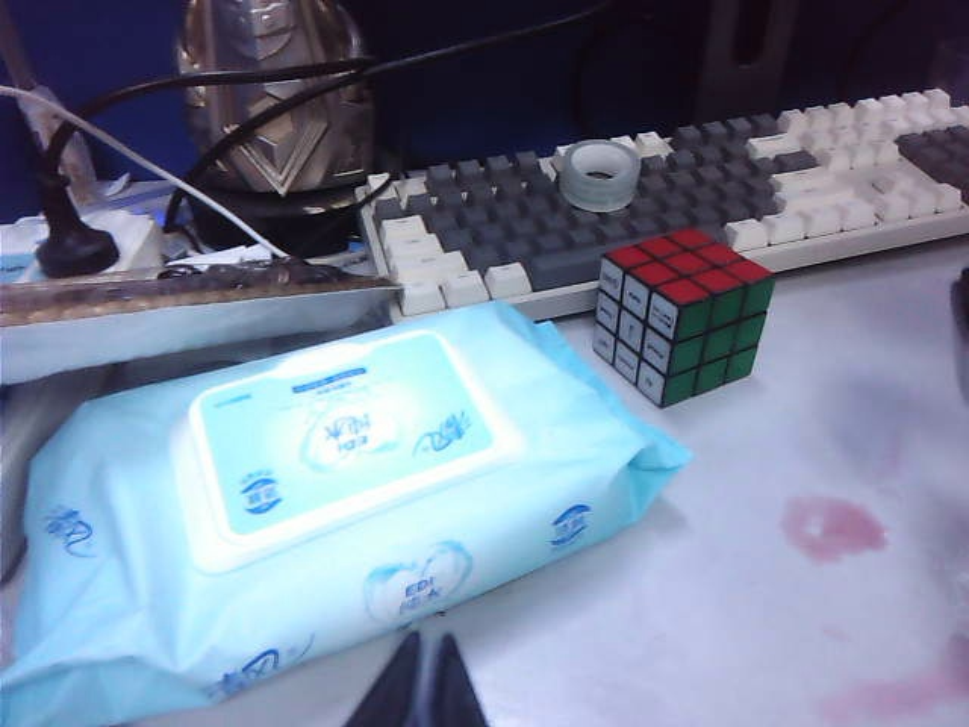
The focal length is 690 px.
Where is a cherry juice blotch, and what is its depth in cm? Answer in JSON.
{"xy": [828, 529], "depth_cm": 26.3}
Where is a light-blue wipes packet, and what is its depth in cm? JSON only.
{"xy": [303, 500], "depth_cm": 21.0}
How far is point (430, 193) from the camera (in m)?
0.41
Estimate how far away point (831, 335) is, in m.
0.36
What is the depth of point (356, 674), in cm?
22.3
